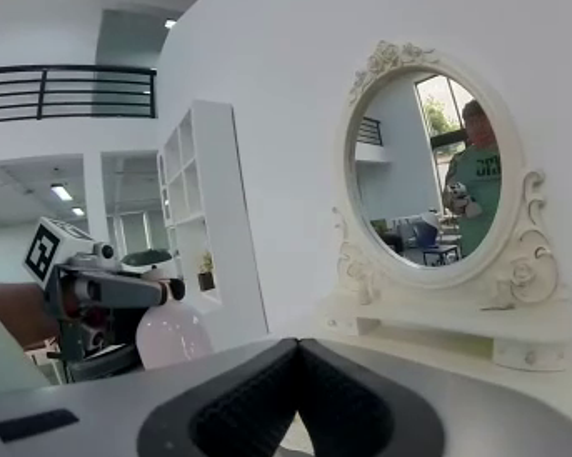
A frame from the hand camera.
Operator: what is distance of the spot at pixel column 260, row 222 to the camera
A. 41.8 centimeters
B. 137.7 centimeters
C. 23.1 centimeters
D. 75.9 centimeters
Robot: B.
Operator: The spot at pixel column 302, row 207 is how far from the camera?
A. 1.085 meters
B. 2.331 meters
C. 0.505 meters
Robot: A.
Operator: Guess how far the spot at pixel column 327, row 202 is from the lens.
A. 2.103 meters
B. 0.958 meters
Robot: B.
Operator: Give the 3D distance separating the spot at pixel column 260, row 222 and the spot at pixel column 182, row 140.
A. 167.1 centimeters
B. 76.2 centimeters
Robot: B.
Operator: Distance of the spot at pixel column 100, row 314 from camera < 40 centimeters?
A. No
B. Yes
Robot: B.
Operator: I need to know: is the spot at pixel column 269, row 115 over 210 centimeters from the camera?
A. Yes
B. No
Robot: B.
